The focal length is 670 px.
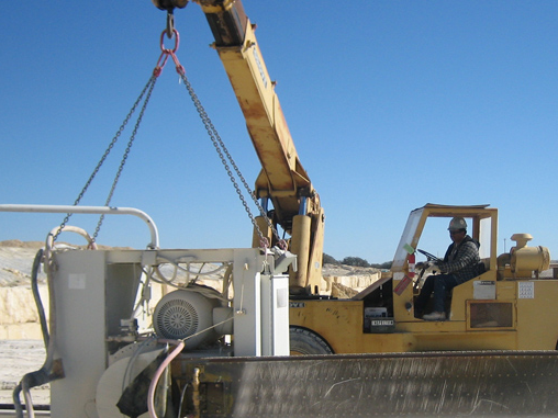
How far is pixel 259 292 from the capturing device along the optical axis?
187 inches

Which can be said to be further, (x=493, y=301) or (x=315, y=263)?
(x=315, y=263)

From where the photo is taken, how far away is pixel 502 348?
7.13 m

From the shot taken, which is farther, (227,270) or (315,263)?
(315,263)

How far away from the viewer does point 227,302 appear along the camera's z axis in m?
5.10

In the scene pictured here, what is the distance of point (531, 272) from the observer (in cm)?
712

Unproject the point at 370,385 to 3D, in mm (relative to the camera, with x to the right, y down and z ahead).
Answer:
(580, 1121, 4158)

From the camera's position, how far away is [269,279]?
15.8ft

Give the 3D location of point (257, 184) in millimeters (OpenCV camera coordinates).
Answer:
(-264, -299, 8704)

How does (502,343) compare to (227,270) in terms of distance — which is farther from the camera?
(502,343)

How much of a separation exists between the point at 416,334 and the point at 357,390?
321 cm

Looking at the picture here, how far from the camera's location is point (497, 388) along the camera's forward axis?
4058 mm

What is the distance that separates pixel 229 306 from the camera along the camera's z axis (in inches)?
201

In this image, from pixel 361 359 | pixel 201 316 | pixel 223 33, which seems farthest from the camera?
pixel 223 33

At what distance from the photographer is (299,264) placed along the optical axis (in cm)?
830

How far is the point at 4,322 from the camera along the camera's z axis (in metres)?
15.4

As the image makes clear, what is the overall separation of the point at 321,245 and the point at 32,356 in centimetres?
615

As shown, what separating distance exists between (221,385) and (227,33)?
391 centimetres

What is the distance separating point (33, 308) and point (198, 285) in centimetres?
1238

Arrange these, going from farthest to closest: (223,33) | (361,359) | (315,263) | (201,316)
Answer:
(315,263) > (223,33) > (201,316) > (361,359)

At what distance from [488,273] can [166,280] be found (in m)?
3.85

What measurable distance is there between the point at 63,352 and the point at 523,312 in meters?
4.72

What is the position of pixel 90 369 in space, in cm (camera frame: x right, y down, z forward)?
(-131, 113, 476)
